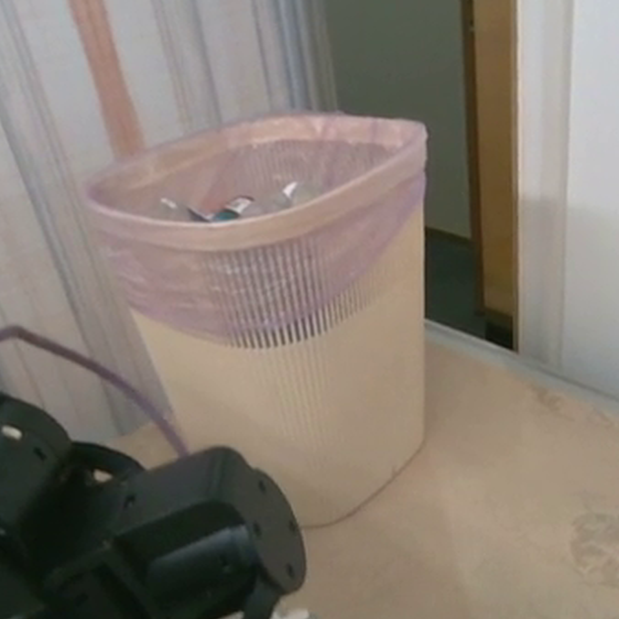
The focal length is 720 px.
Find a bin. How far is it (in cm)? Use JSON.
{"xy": [273, 297], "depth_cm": 51.3}
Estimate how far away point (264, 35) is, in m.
0.835
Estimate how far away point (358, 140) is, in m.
0.664
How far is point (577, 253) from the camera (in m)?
0.799
